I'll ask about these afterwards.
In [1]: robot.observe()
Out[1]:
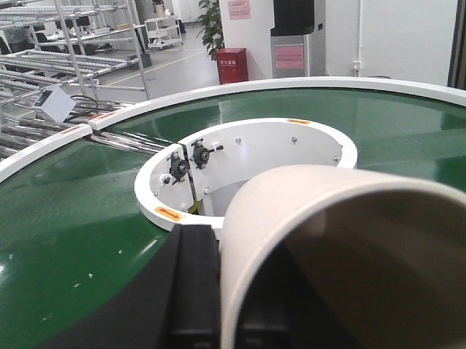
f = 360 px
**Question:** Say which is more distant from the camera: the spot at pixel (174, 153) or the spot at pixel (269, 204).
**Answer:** the spot at pixel (174, 153)

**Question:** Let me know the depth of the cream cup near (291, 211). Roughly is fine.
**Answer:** 92 mm

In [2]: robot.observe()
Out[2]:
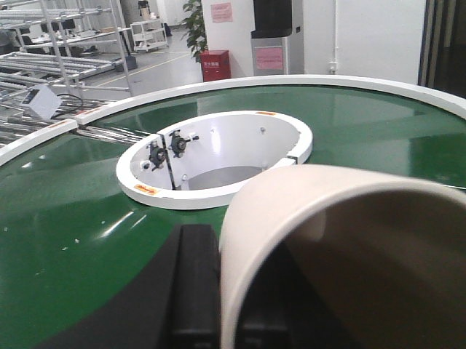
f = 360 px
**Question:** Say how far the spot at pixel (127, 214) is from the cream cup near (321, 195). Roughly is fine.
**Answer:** 869 mm

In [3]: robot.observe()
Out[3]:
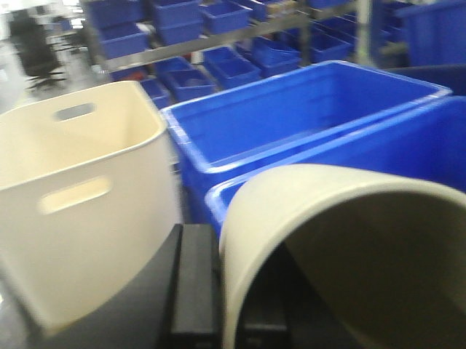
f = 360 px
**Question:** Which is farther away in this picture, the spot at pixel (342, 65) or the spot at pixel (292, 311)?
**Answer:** the spot at pixel (342, 65)

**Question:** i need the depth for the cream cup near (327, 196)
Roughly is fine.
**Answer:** 83 mm

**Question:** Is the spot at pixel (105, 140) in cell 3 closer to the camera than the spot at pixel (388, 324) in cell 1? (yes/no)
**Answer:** no

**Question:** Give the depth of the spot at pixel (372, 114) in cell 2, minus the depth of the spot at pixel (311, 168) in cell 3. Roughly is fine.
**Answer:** 1166 mm

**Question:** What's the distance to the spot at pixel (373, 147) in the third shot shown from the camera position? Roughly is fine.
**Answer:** 505 mm

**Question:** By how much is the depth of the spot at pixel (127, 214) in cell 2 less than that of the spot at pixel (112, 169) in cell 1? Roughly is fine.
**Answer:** 251 mm

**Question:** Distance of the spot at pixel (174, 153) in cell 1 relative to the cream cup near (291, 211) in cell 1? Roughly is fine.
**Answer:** 1058 mm

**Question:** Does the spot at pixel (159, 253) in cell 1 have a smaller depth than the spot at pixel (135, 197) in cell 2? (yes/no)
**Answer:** yes

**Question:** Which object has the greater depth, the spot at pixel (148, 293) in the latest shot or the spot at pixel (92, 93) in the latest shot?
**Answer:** the spot at pixel (92, 93) in the latest shot

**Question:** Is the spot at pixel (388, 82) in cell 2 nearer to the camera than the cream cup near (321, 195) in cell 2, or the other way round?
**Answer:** the cream cup near (321, 195) in cell 2

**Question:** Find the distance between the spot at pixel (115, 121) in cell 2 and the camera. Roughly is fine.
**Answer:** 1621 mm

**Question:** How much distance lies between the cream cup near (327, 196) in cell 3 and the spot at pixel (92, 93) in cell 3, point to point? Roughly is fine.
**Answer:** 703 mm

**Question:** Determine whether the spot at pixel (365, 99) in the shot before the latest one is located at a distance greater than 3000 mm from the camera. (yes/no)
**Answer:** no

